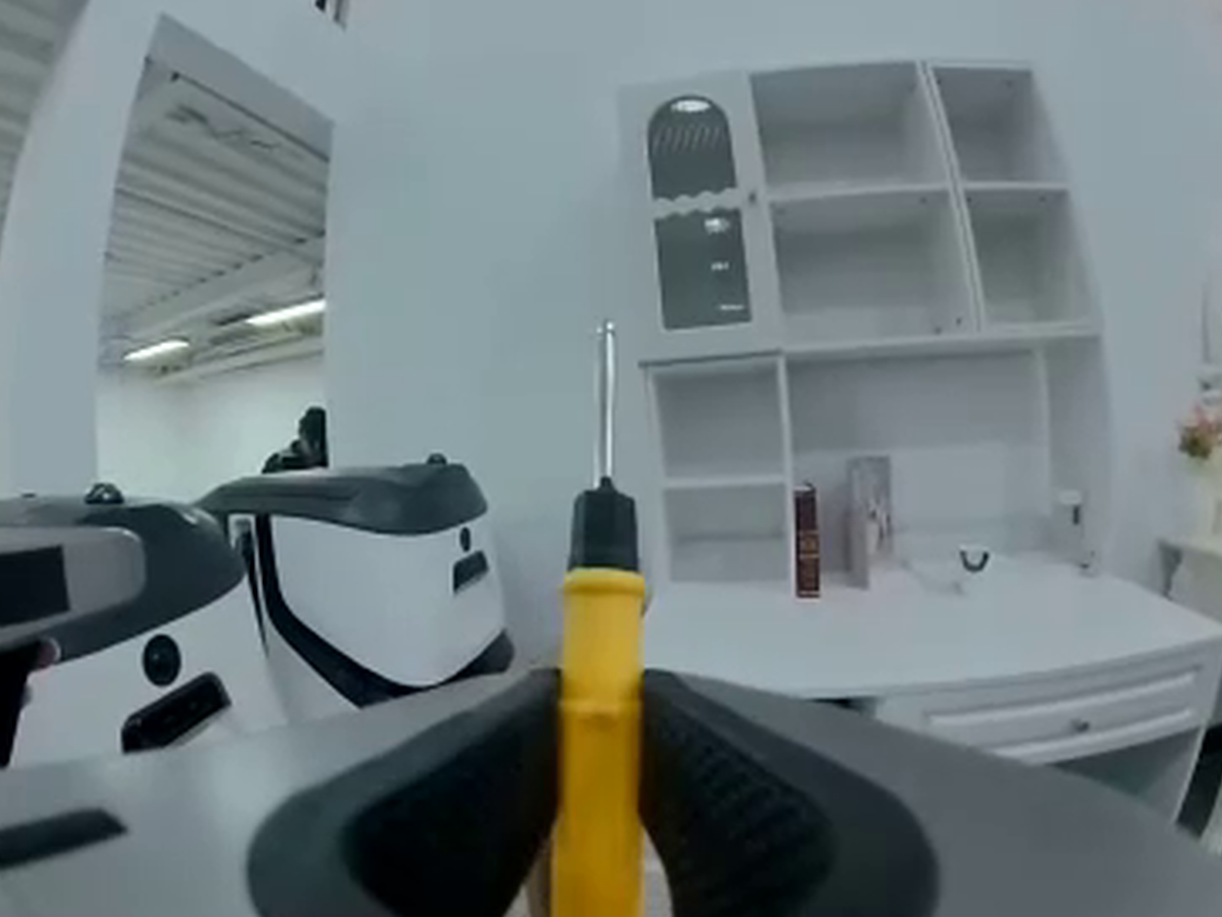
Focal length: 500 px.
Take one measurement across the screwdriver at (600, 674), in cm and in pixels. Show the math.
True size ~ 1.8 cm
Endpoints: (563, 674), (644, 675)
Size in the image = sqrt((644 - 563)**2 + (675 - 674)**2) = 81 px
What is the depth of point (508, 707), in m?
0.089
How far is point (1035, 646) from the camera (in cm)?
60.5
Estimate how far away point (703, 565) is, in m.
1.247
